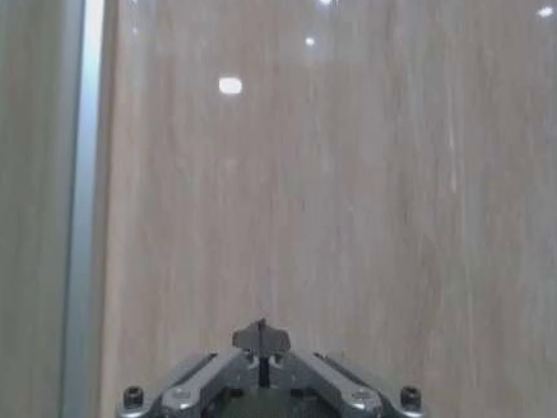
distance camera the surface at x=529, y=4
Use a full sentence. The surface at x=529, y=4 lies at roughly 50.3 cm from the camera.
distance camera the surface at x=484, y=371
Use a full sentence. The surface at x=484, y=371 lies at roughly 44.6 cm from the camera.
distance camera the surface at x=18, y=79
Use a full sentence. The surface at x=18, y=79 lies at roughly 33.0 cm from the camera.
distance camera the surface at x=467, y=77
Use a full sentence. The surface at x=467, y=77 lies at roughly 48.4 cm from the camera.
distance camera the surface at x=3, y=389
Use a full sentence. The surface at x=3, y=389 lies at roughly 30.4 cm from the camera.
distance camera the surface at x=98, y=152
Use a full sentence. The surface at x=98, y=152 lies at roughly 39.4 cm from the camera.
